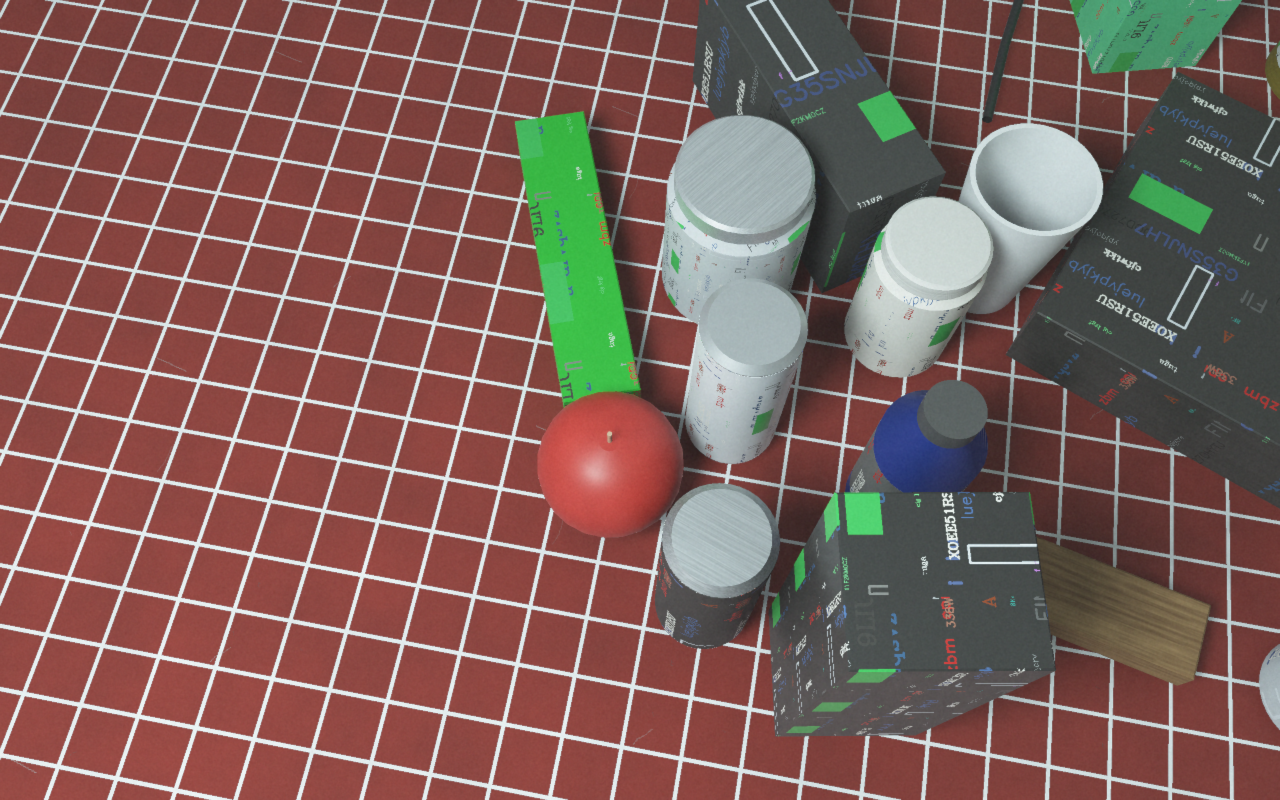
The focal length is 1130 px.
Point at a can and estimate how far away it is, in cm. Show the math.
Location: (714, 563)
Opposite edges: (661, 540), (761, 590)
Span in the image = √((761 − 661)² + (590 − 540)²) = 112 px
Physical span ≈ 4.9 cm
Depth = focal length × physical span / span in the image = 1130 × 4.9 / 112 = 49.4 cm
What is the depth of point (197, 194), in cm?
72.6
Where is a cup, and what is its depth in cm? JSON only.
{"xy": [1031, 197], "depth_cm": 66.3}
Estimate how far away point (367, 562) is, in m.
0.635
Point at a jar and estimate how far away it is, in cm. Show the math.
Location: (918, 285)
Opposite edges: (868, 262), (966, 311)
Span in the image = √((966 − 868)² + (311 − 262)²) = 110 px
Physical span ≈ 5.7 cm
Depth = focal length × physical span / span in the image = 1130 × 5.7 / 110 = 58.6 cm
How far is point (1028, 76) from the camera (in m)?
0.771
